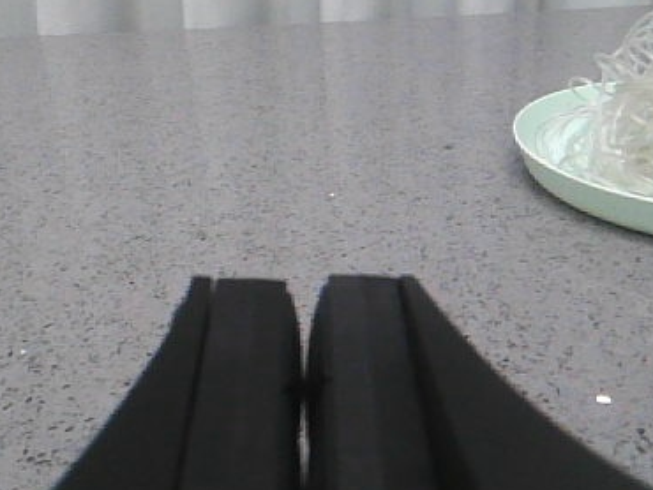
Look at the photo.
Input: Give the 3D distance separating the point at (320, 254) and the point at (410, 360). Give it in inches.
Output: 10.4
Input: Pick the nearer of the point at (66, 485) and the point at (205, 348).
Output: point at (66, 485)
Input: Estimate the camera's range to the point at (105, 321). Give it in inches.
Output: 12.7
